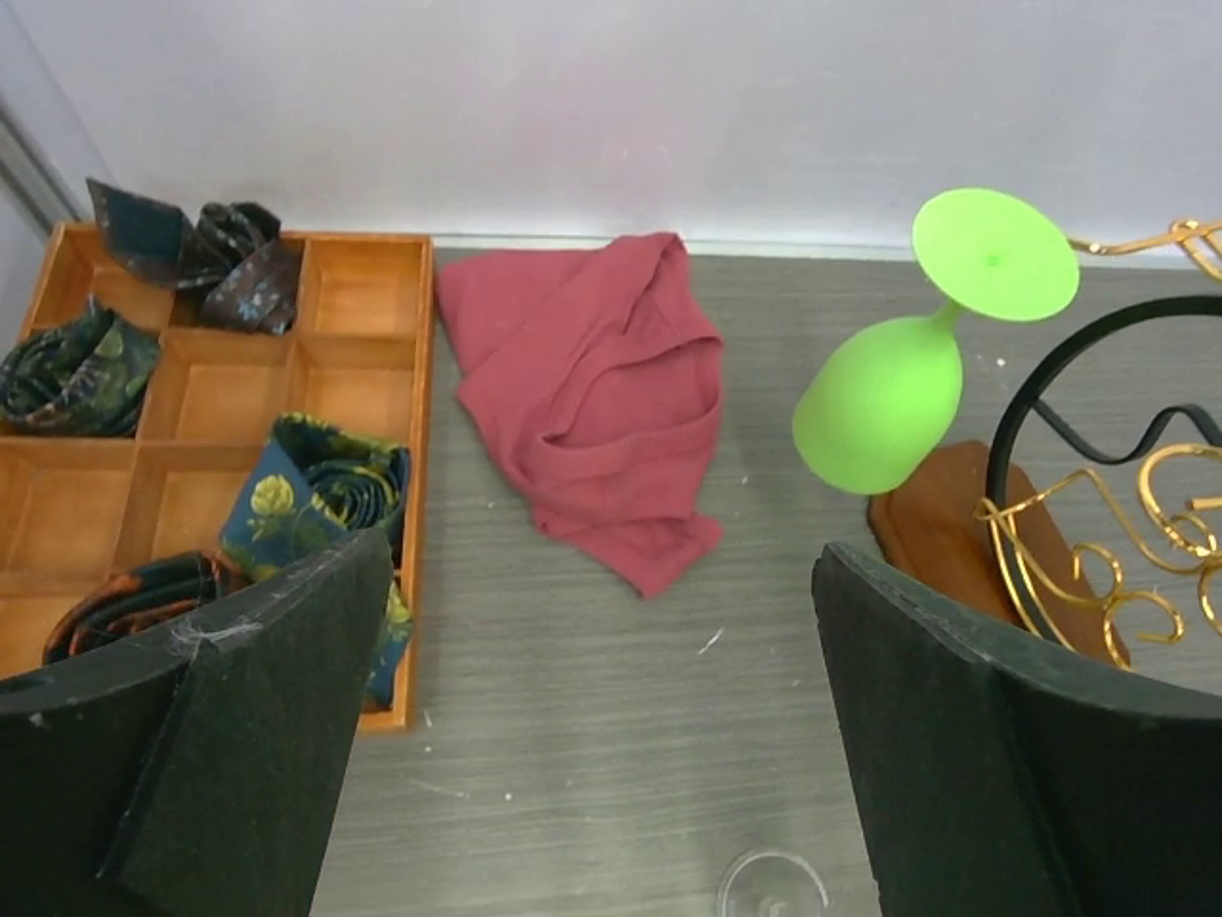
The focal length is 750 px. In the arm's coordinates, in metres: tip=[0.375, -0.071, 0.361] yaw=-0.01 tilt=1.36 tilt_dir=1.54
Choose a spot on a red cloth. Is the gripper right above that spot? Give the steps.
Red cloth: pixel (587, 352)
Going straight down, the gripper lands at: (542, 749)
Error right in the picture ≈ 0.019 m
Error up in the picture ≈ 0.267 m
Picture right, in the arm's axes = (cos(yaw), sin(yaw)) = (cos(-0.01), sin(-0.01)) = (1.000, -0.010)
Picture up, in the arm's axes = (-sin(yaw), cos(yaw)) = (0.010, 1.000)
Move = error right × picture right + error up × picture up = 0.019 × (1.000, -0.010) + 0.267 × (0.010, 1.000) = (0.022, 0.267) m
Goal = tip + move = (0.375, -0.071) + (0.022, 0.267) = (0.397, 0.196) m
Length of the move = √(0.022² + 0.267²) = 0.268 m
Lined up (within 0.02 m)? 0.268 ≥ 0.02, so no
